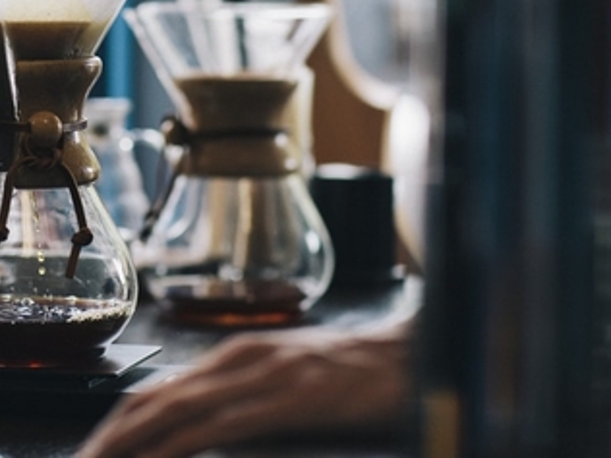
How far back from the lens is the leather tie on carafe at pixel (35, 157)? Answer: 1.530 meters
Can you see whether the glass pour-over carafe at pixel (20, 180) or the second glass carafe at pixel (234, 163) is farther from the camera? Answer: the second glass carafe
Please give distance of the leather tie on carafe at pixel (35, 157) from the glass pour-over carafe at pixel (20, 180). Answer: 0.018 meters
